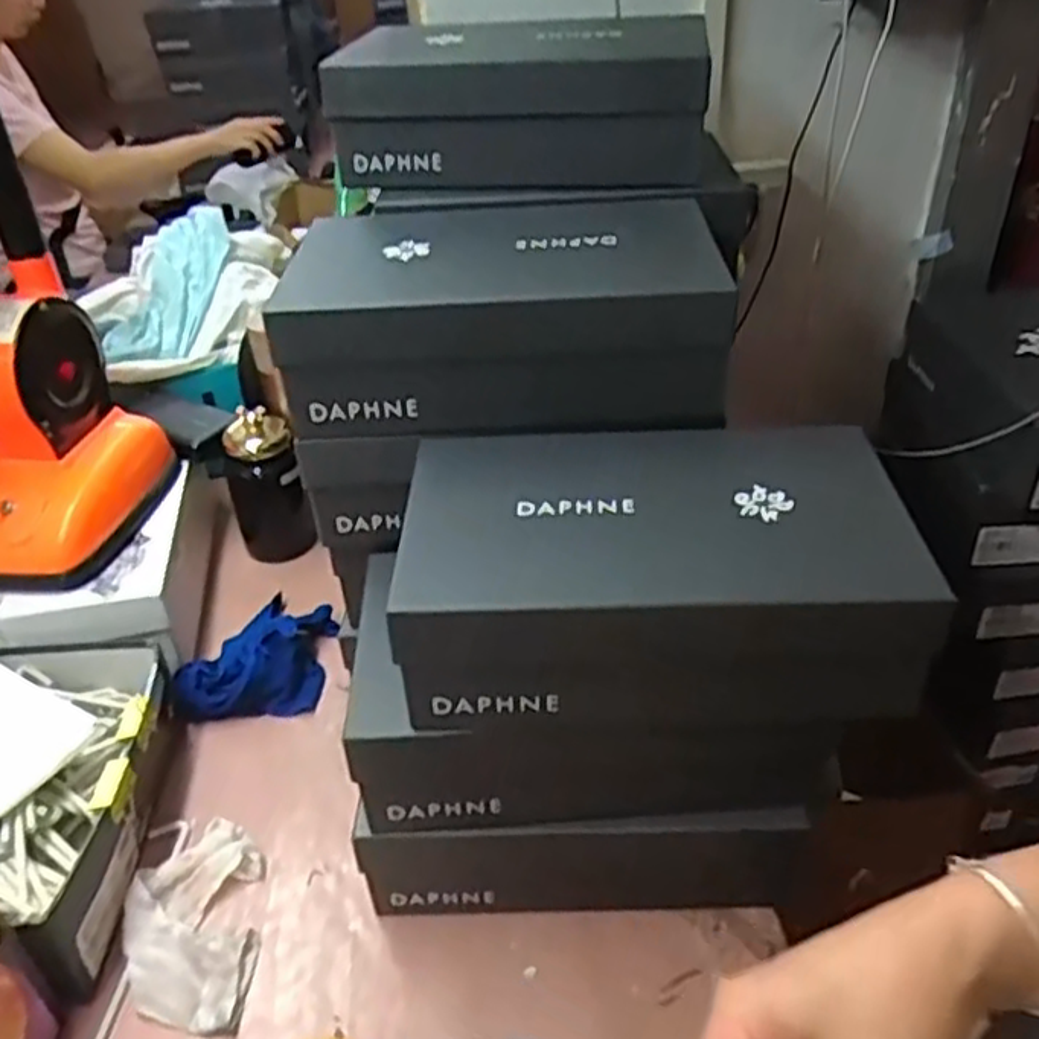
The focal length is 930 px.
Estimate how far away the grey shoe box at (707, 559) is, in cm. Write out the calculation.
Edge pixels: (388, 592), (944, 577)
Actual size ≈ 34.8 cm
Apparent size = √((944 − 388)² + (592 − 577)²) = 556 px
Depth = focal length × actual size / apparent size = 930 × 34.8 / 556 = 58.2 cm
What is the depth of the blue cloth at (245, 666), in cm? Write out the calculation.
Edge pixels: (173, 677), (326, 677)
Actual size ≈ 14.1 cm
Apparent size = 326 − 173 = 153 px
Depth = focal length × actual size / apparent size = 930 × 14.1 / 153 = 85.7 cm
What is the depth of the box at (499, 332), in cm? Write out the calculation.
Edge pixels: (266, 326), (736, 311)
Actual size ≈ 34.1 cm
Apparent size = √((736 − 266)² + (326 − 311)²) = 470 px
Depth = focal length × actual size / apparent size = 930 × 34.1 / 470 = 67.5 cm
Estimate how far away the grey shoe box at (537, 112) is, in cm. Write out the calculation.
Edge pixels: (323, 107), (707, 101)
Actual size ≈ 31.8 cm
Apparent size = √((707 − 323)² + (107 − 101)²) = 384 px
Depth = focal length × actual size / apparent size = 930 × 31.8 / 384 = 77.0 cm
